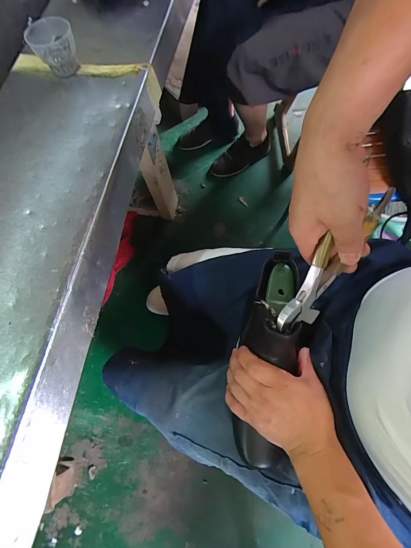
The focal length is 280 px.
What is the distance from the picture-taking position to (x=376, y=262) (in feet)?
1.310

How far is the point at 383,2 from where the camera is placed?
199mm

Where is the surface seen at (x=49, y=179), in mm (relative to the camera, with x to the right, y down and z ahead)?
(-207, -126, 374)

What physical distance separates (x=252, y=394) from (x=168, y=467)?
2.372 ft

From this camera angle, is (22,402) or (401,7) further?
(22,402)

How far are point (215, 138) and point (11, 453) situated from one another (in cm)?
134.3

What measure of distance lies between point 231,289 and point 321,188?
10.92 inches

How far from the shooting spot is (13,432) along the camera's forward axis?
0.928 feet

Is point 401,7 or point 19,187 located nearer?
point 401,7

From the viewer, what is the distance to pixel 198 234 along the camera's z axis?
113.1cm

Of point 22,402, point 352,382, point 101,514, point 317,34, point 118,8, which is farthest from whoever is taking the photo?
point 101,514

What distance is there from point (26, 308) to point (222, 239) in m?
0.866

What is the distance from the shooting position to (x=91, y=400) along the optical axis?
0.957 m

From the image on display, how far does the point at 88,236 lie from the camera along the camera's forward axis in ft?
1.104

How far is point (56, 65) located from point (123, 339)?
33.51 inches

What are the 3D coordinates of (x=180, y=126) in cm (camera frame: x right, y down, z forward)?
(-11.9, -71.3, 135.7)

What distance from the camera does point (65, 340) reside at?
1.035 feet

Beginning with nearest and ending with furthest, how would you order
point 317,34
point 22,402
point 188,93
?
point 22,402 → point 317,34 → point 188,93

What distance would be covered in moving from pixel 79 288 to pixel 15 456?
0.176m

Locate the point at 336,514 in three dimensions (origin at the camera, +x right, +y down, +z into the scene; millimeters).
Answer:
(127, 234, 274)

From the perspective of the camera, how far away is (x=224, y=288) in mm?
486

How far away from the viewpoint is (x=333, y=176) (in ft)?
0.724

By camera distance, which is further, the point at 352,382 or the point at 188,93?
the point at 188,93
